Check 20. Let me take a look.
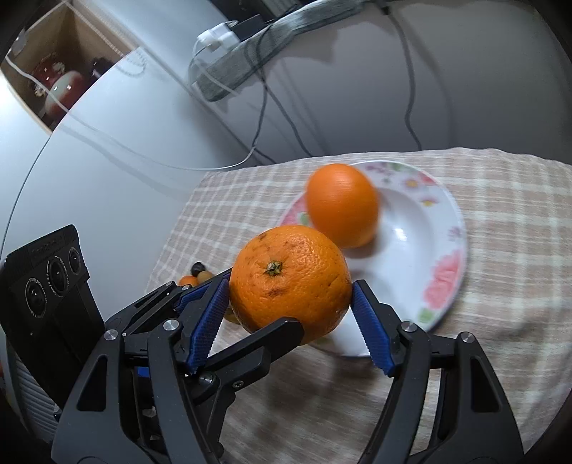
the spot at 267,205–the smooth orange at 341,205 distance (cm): 17
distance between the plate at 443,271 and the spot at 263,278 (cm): 13
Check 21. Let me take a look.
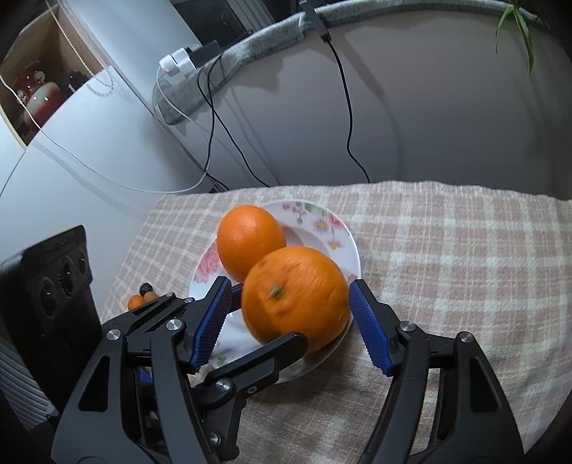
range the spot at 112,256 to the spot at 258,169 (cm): 44
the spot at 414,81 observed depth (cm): 22
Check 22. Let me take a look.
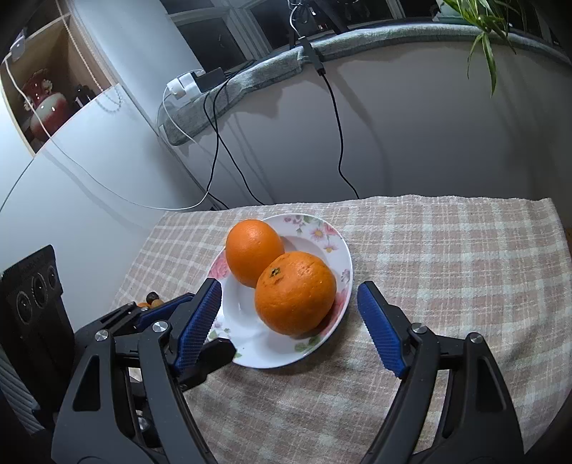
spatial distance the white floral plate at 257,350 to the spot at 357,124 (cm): 37
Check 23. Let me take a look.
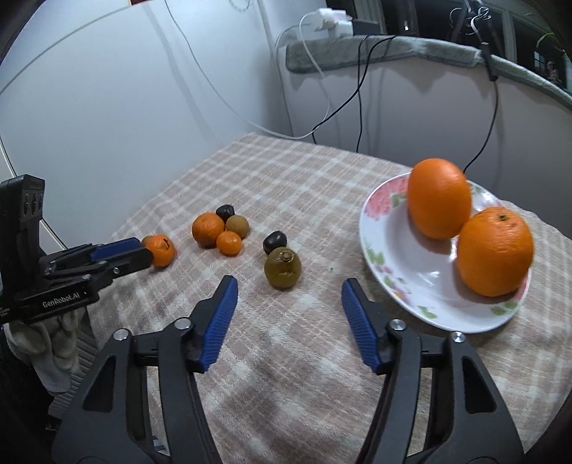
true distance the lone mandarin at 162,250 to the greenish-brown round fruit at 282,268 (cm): 15
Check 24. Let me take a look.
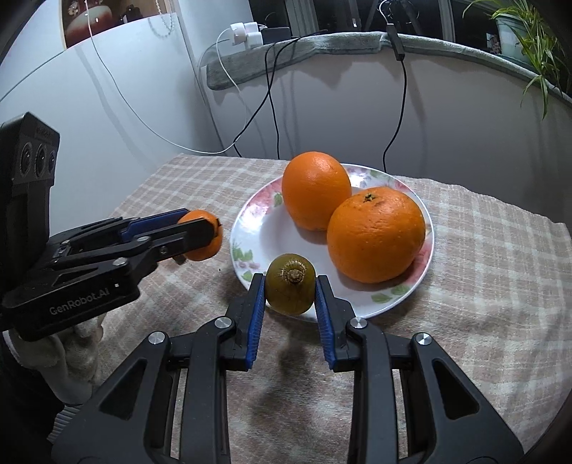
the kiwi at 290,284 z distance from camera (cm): 11
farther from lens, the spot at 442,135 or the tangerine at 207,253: spot at 442,135
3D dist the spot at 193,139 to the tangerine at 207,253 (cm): 51
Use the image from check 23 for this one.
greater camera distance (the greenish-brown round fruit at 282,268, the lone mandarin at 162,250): lone mandarin
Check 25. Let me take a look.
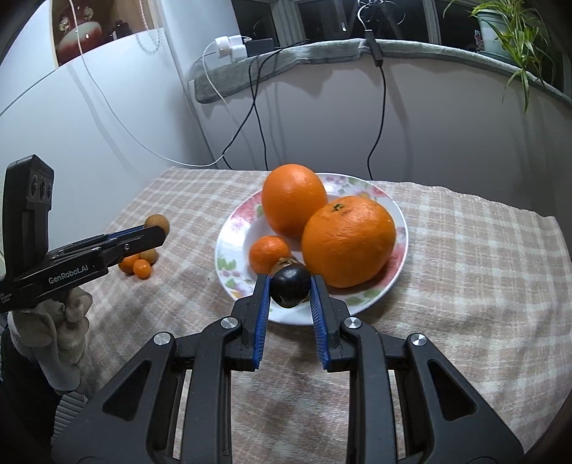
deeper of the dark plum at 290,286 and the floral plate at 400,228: floral plate
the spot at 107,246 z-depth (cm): 12
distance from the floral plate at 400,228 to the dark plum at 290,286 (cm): 12
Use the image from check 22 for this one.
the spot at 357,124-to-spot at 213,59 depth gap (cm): 41
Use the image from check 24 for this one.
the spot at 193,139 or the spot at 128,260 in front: spot at 128,260
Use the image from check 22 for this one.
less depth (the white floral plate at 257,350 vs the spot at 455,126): white floral plate at 257,350
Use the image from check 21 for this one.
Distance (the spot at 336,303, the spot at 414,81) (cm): 31
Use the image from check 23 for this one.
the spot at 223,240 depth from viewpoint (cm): 22
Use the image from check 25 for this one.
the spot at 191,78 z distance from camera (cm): 47
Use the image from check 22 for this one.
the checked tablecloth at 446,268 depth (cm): 17
